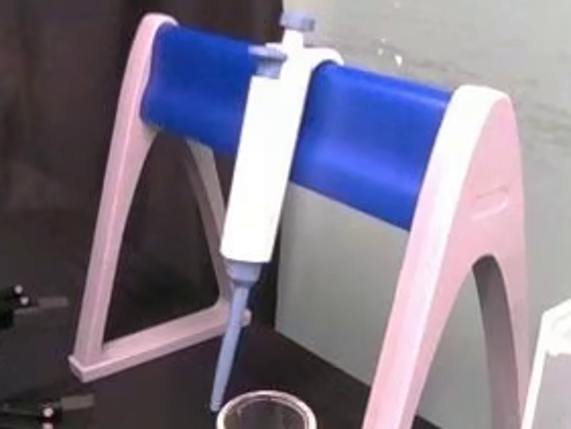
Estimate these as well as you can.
> How far into the scene is the spot at (159, 222), counting from the camera? [m]
1.018
> Identify whichever of the spot at (57, 419) and the spot at (76, 133) lies farther from the camera.
spot at (76, 133)
> From where this photo was taken, how far away is the spot at (192, 5)? [m]
0.899
